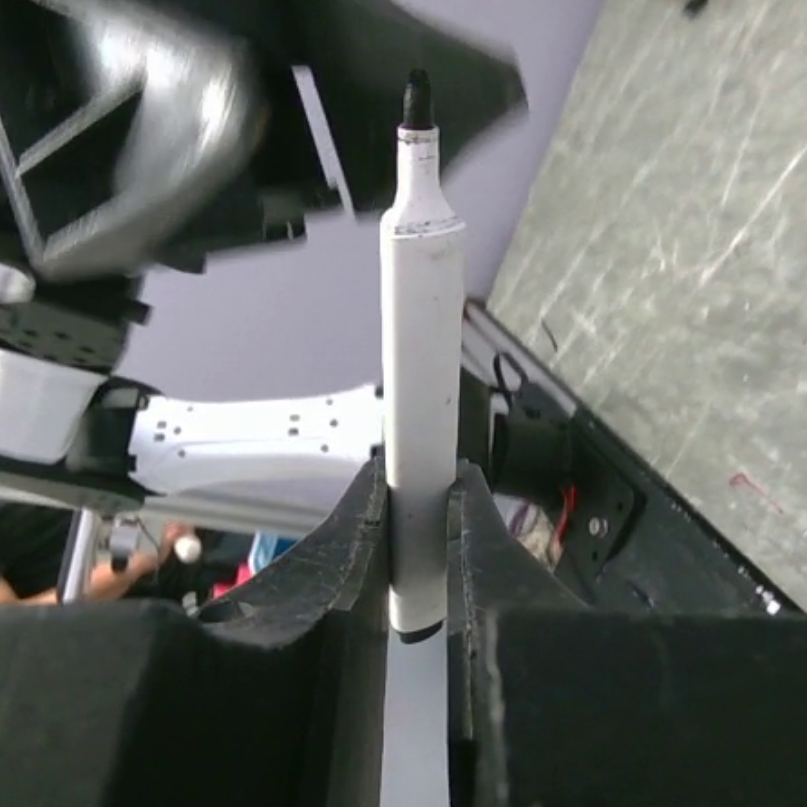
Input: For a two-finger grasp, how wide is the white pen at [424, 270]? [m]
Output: It's about 0.012 metres across.
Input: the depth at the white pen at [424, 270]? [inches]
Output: The white pen at [424, 270] sits about 4.2 inches away.
